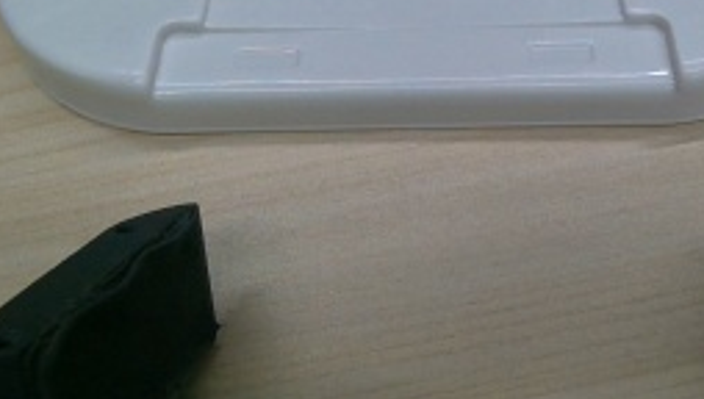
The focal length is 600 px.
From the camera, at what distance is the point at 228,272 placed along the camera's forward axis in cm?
10.9

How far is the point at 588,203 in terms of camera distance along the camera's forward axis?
0.104 meters

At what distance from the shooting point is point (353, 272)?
105 millimetres

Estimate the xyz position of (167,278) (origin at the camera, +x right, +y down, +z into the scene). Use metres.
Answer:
(-0.023, 0.010, 0.081)

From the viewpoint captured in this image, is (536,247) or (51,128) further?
(51,128)

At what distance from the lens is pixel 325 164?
0.380ft

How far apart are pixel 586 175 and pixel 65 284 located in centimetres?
8.4

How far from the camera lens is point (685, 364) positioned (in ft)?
0.295

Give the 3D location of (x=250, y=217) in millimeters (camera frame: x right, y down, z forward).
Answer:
(-18, 3, 113)

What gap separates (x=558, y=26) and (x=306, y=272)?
0.065 m

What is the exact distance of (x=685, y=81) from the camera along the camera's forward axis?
101 mm

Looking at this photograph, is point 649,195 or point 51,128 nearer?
point 649,195

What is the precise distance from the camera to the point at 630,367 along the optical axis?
0.299 ft

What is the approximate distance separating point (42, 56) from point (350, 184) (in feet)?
0.199

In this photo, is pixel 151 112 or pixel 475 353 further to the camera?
pixel 151 112

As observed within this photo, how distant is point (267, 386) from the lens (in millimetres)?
99

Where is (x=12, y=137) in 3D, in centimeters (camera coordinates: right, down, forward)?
(-6.6, -1.2, 12.9)

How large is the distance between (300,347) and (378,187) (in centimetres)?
3.2

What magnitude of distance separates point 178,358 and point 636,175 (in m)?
0.082

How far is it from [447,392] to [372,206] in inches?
1.39

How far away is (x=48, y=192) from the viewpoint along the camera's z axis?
0.399 ft
